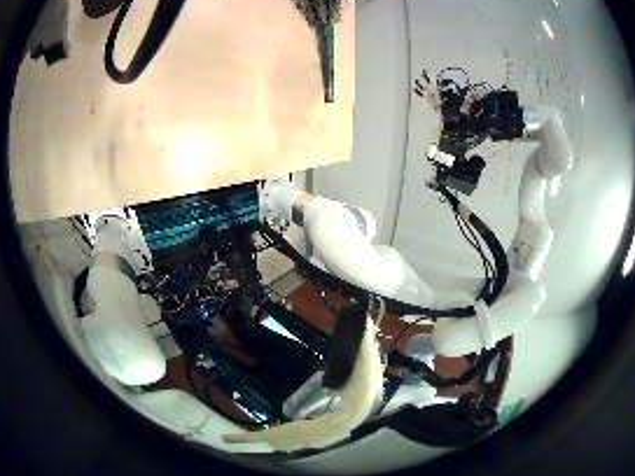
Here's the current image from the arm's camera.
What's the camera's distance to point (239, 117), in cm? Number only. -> 30.7
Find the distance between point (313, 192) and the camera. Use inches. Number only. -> 62.2
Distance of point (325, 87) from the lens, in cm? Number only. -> 42.6
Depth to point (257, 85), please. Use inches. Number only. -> 11.4
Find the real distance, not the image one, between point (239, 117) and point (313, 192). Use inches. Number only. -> 50.9
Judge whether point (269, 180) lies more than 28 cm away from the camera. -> Yes
